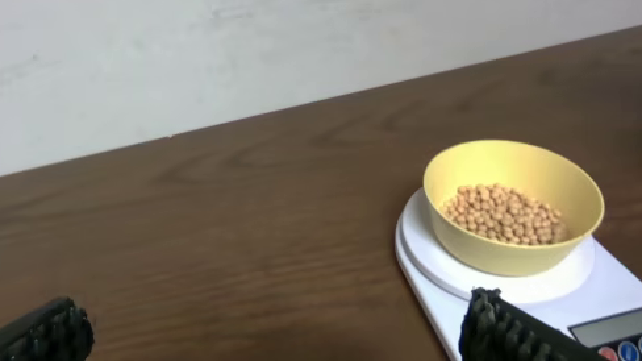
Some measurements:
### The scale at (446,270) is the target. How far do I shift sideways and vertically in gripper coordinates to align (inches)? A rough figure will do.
It's 5 in right and 5 in down.

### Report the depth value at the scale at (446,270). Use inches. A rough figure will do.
That's 13 in.

